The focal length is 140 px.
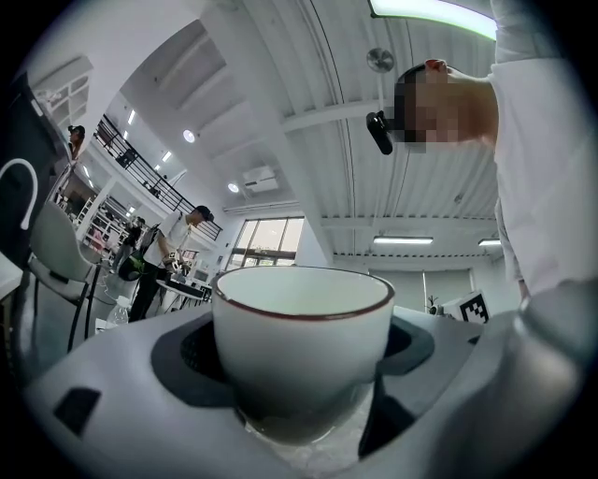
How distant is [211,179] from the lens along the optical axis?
5845 millimetres

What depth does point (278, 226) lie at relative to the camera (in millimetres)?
6154

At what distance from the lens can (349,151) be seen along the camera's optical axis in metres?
1.502

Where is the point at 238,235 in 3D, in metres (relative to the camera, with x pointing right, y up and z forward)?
(-2.862, 0.133, 6.448)

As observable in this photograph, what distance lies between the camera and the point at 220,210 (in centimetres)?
670.5

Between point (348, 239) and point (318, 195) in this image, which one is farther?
point (348, 239)

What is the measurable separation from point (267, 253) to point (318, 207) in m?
3.650

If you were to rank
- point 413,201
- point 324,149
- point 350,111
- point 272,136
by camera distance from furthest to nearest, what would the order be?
point 413,201 → point 324,149 → point 272,136 → point 350,111

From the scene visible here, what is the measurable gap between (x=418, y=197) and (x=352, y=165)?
3.943 ft

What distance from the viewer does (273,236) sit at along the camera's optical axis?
19.617 ft

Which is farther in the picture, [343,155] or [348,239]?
[348,239]

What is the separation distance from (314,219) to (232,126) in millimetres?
4683

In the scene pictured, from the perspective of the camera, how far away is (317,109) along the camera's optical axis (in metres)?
1.106

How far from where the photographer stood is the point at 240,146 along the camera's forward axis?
174.85 inches

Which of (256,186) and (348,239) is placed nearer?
(348,239)

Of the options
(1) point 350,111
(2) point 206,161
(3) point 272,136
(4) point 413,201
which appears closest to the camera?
(1) point 350,111

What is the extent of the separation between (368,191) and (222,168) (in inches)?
240.57

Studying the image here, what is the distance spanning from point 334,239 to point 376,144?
2461 millimetres

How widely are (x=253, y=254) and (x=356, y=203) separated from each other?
4710mm

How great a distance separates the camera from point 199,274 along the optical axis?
7.773 ft

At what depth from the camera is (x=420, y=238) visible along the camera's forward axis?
2125mm

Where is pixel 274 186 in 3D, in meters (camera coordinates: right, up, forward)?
(-1.008, 2.123, 5.590)

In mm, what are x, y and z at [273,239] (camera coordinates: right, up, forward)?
(-1071, -40, 5894)
